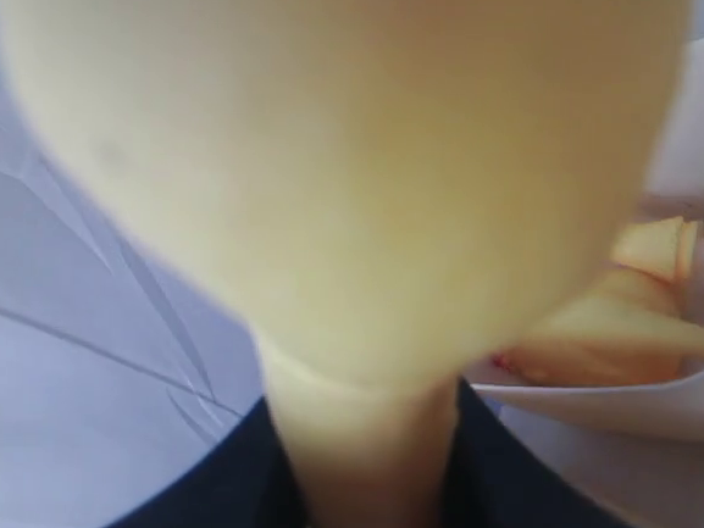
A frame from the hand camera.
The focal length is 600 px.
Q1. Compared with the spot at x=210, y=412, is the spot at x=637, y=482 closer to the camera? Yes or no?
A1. yes

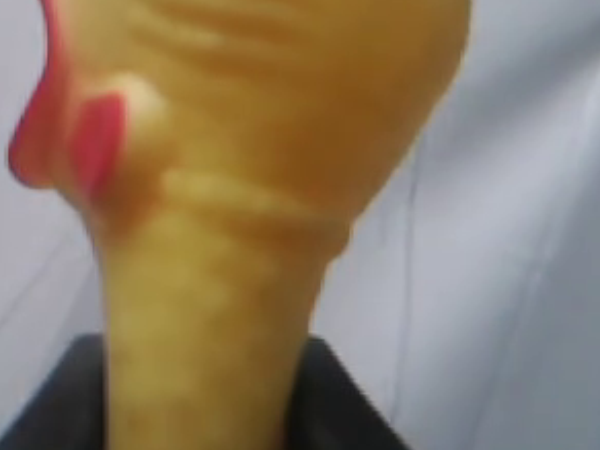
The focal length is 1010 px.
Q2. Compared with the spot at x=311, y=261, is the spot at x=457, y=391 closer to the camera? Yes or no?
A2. no

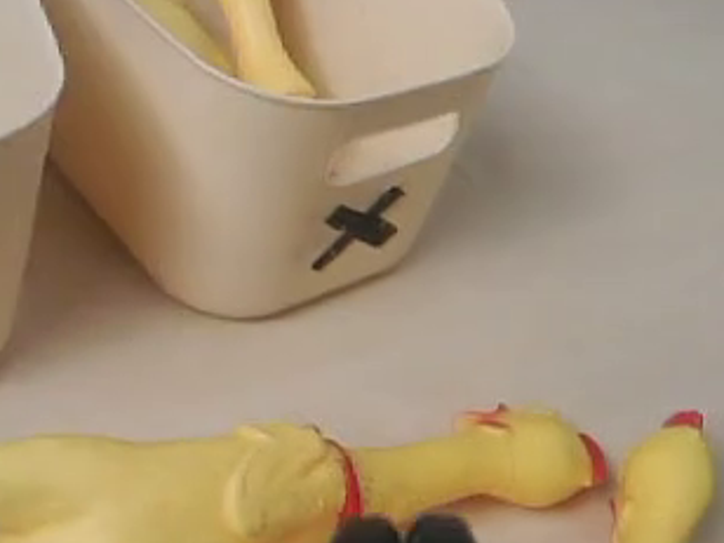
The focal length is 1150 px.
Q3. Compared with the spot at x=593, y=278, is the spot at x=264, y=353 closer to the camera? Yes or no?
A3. yes

